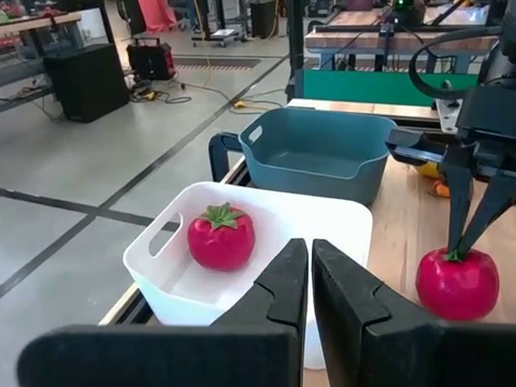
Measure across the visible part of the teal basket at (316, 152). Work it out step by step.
Real span: about 20.1 cm
Edges: (239, 140), (385, 162)
Span in the image = sqrt((385 - 239)^2 + (162 - 140)^2) = 148 px
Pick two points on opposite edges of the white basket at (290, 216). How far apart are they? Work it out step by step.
Real span: about 19.7 cm
Edges: (135, 279), (344, 200)
Span in the image = sqrt((344 - 135)^2 + (279 - 200)^2) = 223 px
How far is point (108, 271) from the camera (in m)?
1.599
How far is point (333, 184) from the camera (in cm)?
42.6
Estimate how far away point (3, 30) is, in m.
2.699
